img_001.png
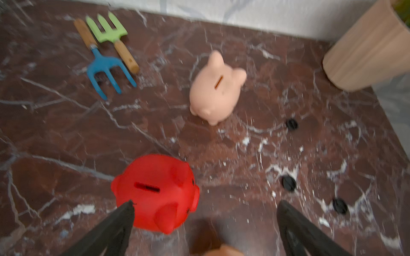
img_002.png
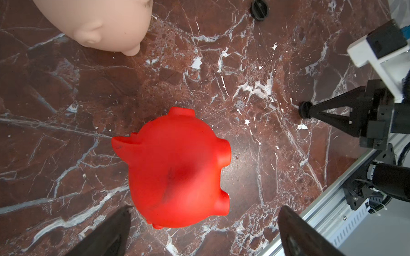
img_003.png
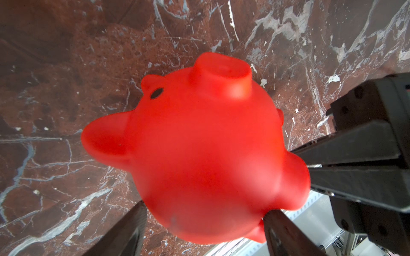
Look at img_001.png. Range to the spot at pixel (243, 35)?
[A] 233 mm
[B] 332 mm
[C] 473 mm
C
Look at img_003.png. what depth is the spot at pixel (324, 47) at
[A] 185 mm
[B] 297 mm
A
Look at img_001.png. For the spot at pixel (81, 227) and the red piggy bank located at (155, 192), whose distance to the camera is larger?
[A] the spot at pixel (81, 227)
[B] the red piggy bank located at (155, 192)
A
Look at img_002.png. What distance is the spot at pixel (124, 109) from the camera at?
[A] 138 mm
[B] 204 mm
B
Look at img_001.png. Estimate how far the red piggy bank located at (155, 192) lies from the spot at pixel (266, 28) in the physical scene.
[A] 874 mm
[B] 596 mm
B
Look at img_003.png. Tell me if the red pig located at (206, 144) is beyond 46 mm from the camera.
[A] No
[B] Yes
B
